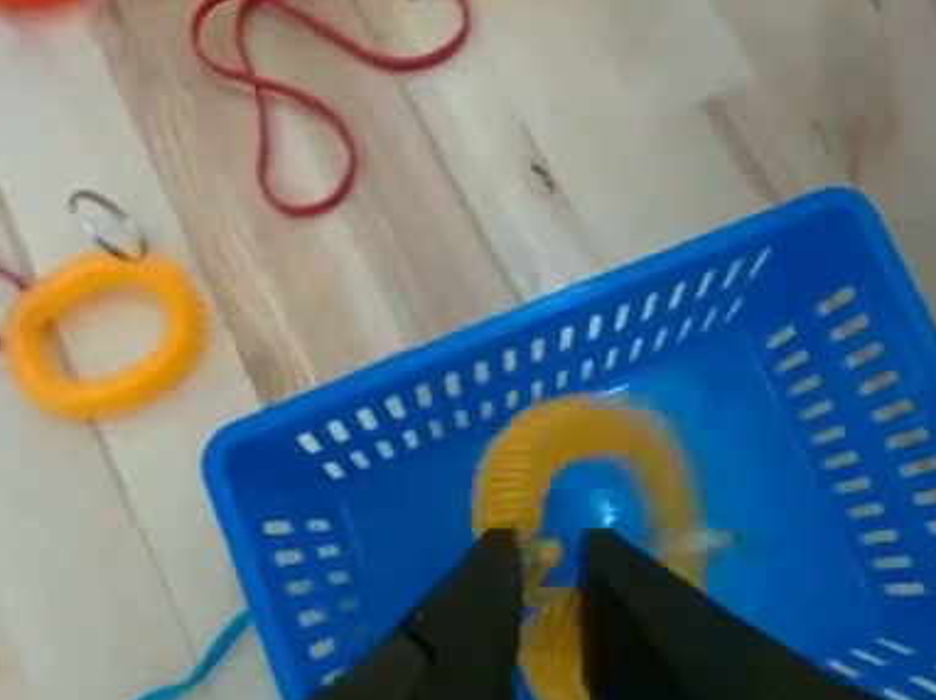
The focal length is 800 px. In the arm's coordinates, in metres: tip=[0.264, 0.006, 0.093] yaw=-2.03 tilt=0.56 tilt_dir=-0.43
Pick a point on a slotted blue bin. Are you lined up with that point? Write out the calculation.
Slotted blue bin: at (757, 332)
Where the gripper would land: (518, 574)
Offset right in the image ≈ 0.065 m
Offset up in the image ≈ 0.065 m
Image right, in the arm's axes = (cos(yaw), sin(yaw)) = (cos(-2.03), sin(-2.03)) = (-0.443, -0.896)
Image up, in the arm's axes = (-sin(yaw), cos(yaw)) = (0.896, -0.443)
Move = offset right · image right + offset up · image up = 0.065 · (-0.443, -0.896) + 0.065 · (0.896, -0.443) = (0.029, -0.087) m
New position = tip + move = (0.264, 0.006) + (0.029, -0.087) = (0.293, -0.081) m
Length of the move = √(0.029² + (-0.087)²) = 0.092 m
Lined up (within 0.02 m)? 0.092 ≥ 0.02, so no
